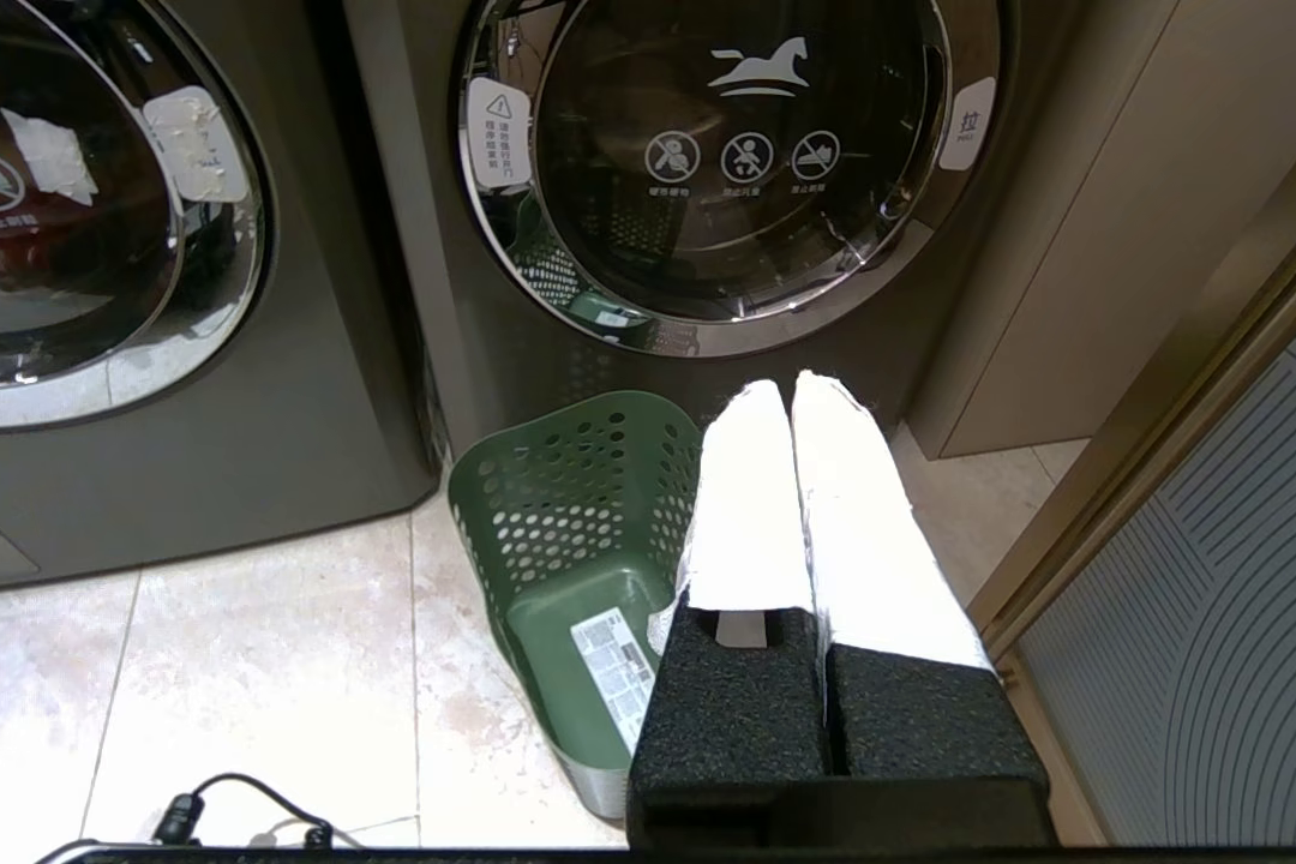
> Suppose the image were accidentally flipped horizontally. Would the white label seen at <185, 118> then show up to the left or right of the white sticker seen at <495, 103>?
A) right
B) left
A
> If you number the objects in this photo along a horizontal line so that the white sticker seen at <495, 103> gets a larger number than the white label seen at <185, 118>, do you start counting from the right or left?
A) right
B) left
B
